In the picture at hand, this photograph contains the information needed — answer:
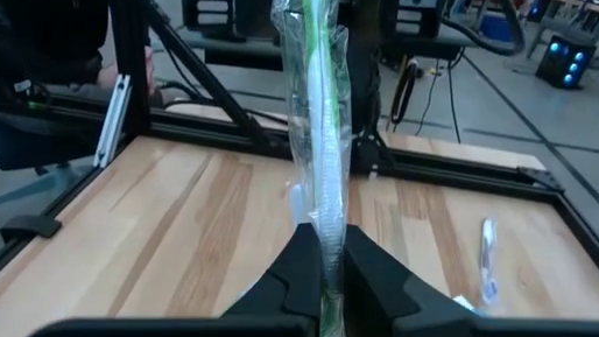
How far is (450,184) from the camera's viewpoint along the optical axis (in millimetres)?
651

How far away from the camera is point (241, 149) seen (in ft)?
2.17

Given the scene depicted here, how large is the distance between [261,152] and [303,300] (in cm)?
60.2

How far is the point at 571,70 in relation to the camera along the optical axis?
4479mm

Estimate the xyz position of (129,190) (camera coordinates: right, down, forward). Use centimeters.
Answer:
(-24.2, 3.2, 53.4)

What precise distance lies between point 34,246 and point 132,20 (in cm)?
34.4

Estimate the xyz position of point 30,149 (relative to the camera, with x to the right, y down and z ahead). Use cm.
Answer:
(-85.7, -5.9, 118.4)

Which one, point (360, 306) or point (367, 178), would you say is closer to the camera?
point (360, 306)

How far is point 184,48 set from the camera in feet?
1.91

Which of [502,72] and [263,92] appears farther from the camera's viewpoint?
[502,72]

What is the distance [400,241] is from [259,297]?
482 mm

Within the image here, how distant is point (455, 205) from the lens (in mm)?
608

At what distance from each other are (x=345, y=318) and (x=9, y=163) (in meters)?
1.43

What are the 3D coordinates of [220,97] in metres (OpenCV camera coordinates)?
(-0.127, -0.114, 0.611)

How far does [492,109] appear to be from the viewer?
365.9 cm

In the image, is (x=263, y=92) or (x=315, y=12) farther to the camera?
(x=263, y=92)

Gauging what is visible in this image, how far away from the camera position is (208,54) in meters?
0.99

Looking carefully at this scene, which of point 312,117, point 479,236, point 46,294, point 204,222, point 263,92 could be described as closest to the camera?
point 312,117

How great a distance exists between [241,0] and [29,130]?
1.24 meters

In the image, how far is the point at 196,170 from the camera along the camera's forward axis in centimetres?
59.8

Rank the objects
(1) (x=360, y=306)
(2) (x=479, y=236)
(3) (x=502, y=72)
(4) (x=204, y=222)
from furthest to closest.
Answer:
1. (3) (x=502, y=72)
2. (2) (x=479, y=236)
3. (4) (x=204, y=222)
4. (1) (x=360, y=306)

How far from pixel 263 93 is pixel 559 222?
2.63 m

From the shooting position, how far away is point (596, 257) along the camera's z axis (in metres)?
0.53
